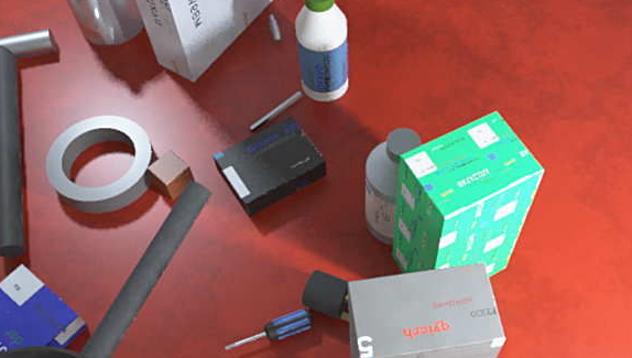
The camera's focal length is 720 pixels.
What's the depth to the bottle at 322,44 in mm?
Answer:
748 mm
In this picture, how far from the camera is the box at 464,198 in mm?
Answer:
540 mm
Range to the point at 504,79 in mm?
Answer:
830 mm
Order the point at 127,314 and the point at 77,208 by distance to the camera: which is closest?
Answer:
the point at 127,314
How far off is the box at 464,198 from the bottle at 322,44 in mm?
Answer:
280 mm
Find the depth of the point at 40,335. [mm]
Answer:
666 mm
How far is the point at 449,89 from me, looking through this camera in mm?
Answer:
826 mm
